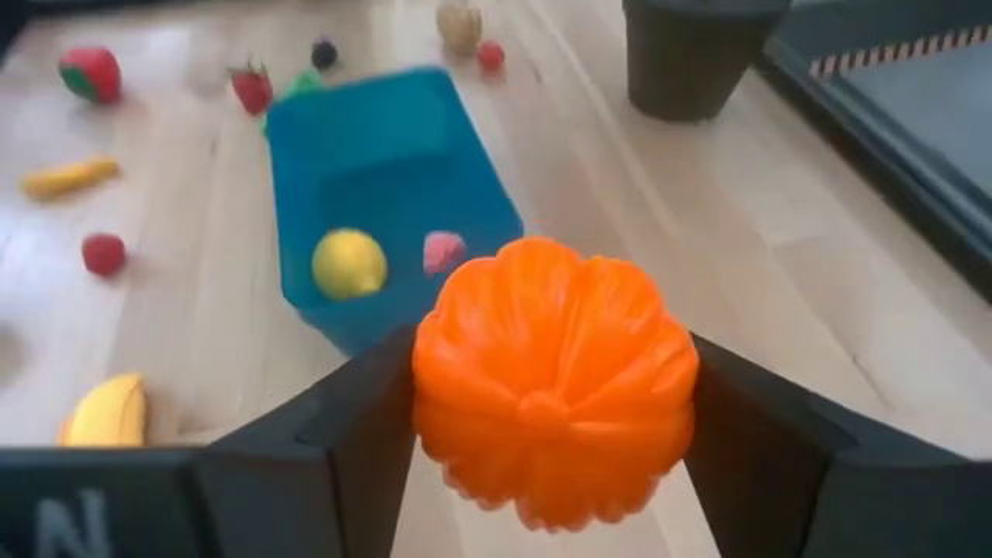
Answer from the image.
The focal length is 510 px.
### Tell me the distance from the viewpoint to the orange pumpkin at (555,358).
From the look of it, the orange pumpkin at (555,358) is 84 millimeters from the camera.

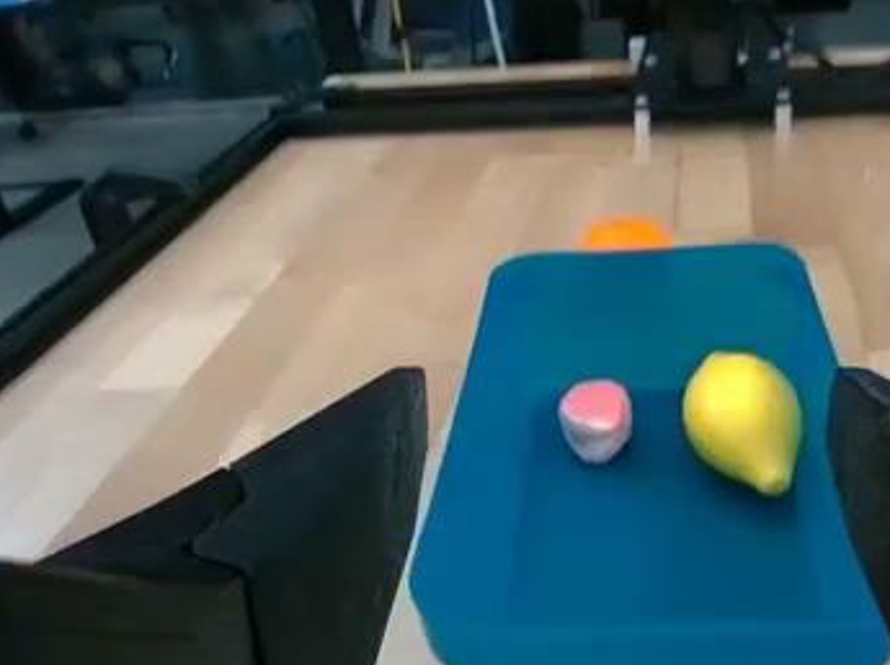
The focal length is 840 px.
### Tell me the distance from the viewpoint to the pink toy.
From the look of it, the pink toy is 329 millimeters from the camera.

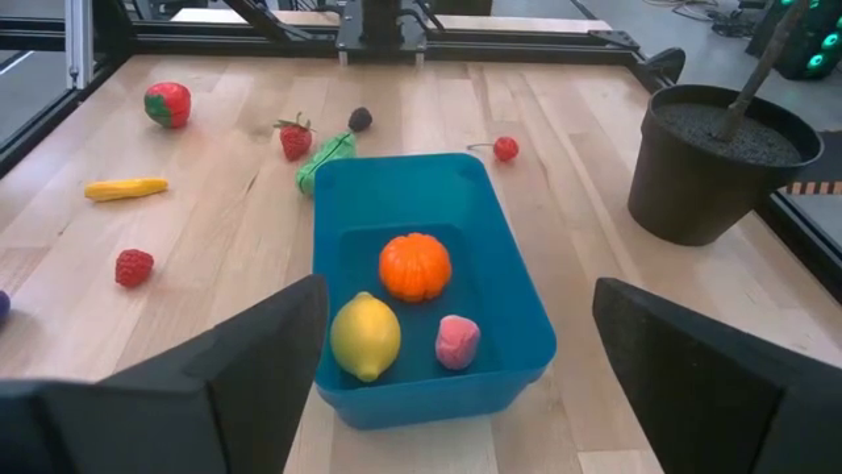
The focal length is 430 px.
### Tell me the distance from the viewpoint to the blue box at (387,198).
From the look of it, the blue box is 355 millimeters from the camera.

